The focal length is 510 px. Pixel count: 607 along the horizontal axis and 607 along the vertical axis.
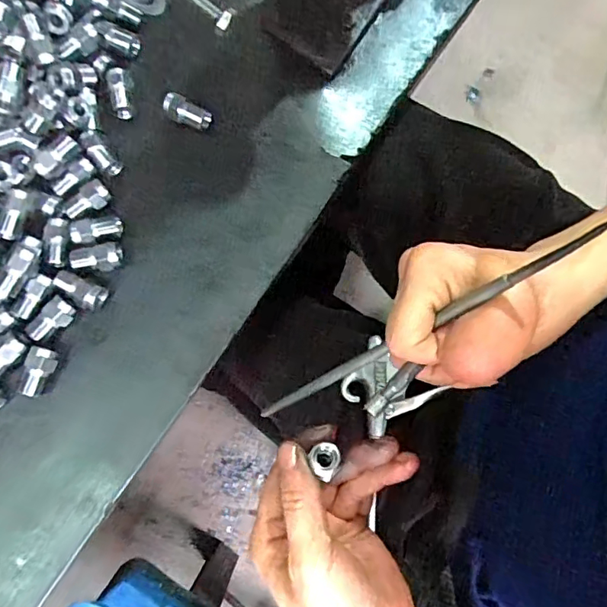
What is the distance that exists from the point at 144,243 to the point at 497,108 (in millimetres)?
910

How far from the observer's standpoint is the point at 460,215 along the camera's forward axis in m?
0.419

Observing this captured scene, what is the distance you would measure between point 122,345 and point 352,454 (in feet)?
0.514

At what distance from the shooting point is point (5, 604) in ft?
0.969

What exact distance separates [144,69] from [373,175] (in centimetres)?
18.2

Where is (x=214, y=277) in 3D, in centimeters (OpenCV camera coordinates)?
(-5.7, -1.7, 32.9)

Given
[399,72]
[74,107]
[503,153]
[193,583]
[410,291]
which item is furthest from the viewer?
[193,583]

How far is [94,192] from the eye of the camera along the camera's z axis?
31.9 centimetres

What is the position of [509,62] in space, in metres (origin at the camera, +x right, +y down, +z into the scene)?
(0.395, -0.462, 0.982)

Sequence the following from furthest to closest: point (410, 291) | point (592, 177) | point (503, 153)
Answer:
point (592, 177), point (503, 153), point (410, 291)

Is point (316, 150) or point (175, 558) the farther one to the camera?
point (175, 558)

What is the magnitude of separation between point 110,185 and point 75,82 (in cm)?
6.8

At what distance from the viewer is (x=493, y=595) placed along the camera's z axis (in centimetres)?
37.2

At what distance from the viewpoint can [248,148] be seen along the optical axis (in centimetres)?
34.5

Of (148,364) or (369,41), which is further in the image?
(369,41)

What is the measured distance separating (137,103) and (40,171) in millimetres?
80

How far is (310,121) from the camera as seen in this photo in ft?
1.119

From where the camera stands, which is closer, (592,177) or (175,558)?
(175,558)

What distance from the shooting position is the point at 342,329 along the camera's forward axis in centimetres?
46.5

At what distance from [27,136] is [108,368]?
0.149 m

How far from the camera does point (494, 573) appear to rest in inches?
14.55

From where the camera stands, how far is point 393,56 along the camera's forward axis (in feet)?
1.173

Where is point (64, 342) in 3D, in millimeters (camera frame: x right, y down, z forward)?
(-147, 24, 316)
